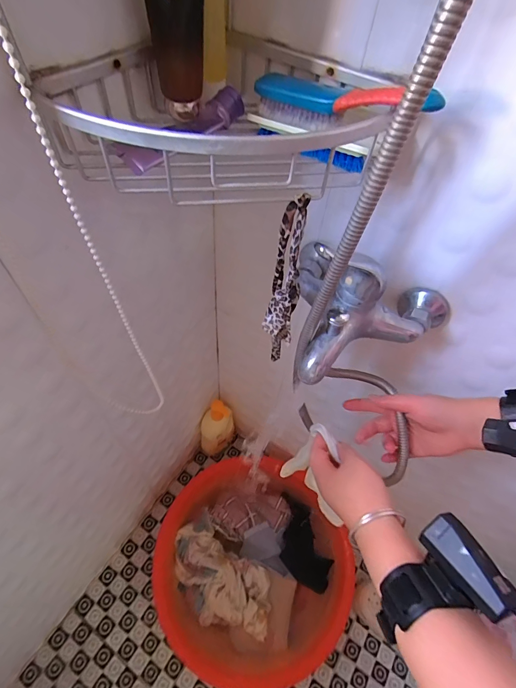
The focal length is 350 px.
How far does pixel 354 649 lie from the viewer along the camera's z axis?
791mm

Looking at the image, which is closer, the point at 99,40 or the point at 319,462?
the point at 99,40

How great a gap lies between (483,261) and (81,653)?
3.487 ft

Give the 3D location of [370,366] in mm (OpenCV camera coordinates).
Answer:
(175, 35, 545)

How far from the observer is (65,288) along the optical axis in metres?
0.367

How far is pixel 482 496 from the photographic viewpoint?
59.6cm

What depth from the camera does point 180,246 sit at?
490 mm

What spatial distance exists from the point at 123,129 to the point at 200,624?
909mm

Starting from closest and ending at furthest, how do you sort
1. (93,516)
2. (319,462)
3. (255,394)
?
(319,462) < (93,516) < (255,394)

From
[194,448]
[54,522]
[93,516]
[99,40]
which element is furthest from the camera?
[194,448]

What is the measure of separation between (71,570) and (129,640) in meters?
0.218

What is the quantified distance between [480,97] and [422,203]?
0.092 m

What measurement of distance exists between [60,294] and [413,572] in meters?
0.413

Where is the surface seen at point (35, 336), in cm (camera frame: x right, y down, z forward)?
(-23.8, -0.8, 37.5)

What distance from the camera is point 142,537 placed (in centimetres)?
89.8

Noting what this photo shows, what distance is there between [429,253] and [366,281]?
0.292 ft

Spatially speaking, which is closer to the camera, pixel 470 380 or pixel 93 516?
pixel 470 380

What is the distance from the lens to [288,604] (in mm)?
786

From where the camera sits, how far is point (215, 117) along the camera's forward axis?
327 mm

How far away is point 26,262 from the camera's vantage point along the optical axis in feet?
1.042

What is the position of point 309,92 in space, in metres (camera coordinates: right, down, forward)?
(0.044, -0.213, 0.297)

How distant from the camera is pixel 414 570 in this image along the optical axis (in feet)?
0.911
